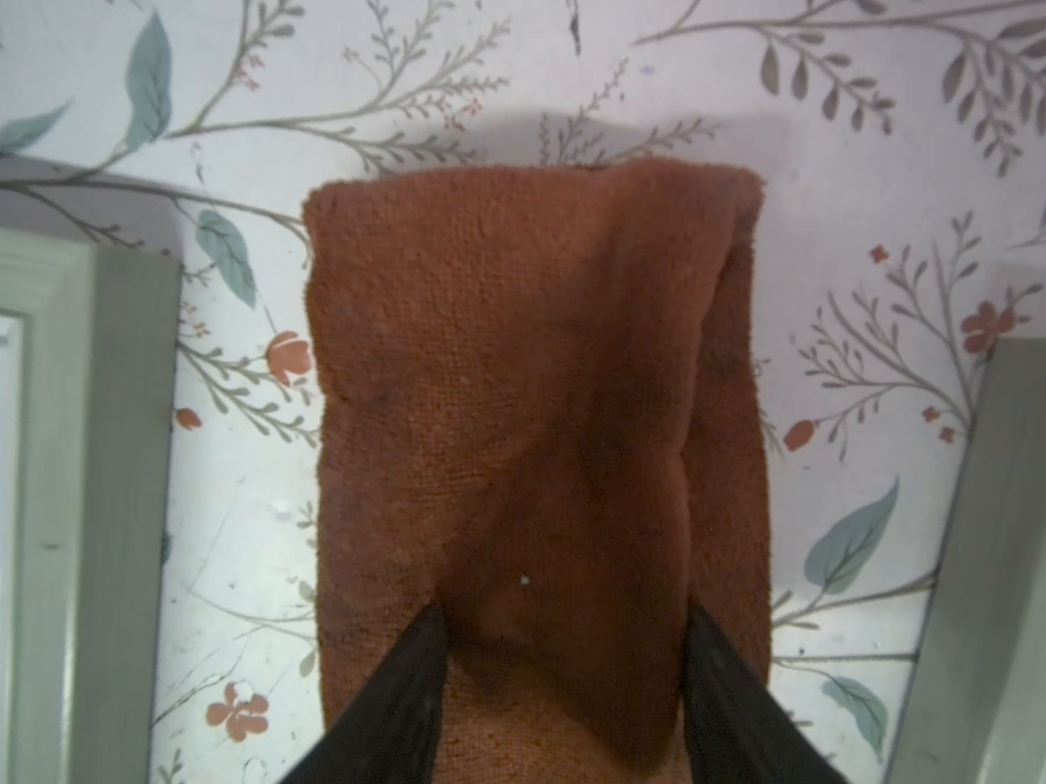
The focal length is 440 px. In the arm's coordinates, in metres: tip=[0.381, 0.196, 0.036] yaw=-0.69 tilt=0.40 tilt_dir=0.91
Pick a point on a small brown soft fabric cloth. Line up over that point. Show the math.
Small brown soft fabric cloth: at (542, 477)
Where the gripper would land: (564, 634)
Gap right in the picture ≈ -0.004 m
Gap up in the picture ≈ 0.032 m
Picture right, in the arm's axes = (cos(yaw), sin(yaw)) = (cos(-0.69), sin(-0.69)) = (0.771, -0.637)
Picture up, in the arm's axes = (-sin(yaw), cos(yaw)) = (0.637, 0.771)
Move = gap right · picture right + gap up · picture up = -0.004 · (0.771, -0.637) + 0.032 · (0.637, 0.771) = (0.017, 0.027) m
Target = tip + move = (0.381, 0.196) + (0.017, 0.027) = (0.398, 0.223) m
Length of the move = √(0.017² + 0.027²) = 0.032 m
Already lined up (within 0.02 m)? 0.032 ≥ 0.02, so no
